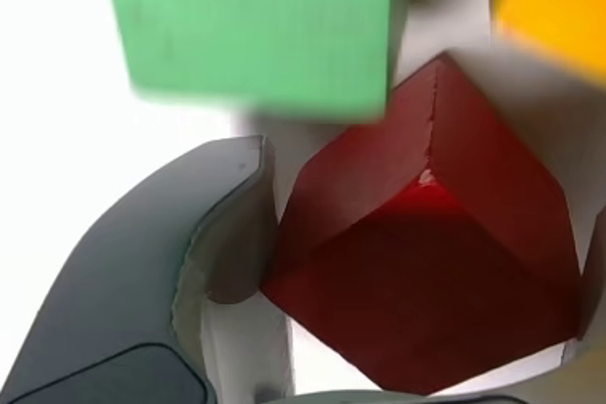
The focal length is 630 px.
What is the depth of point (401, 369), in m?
0.12
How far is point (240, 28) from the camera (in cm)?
8.9
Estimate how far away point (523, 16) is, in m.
0.08
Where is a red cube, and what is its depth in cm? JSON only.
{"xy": [426, 258], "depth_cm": 9.9}
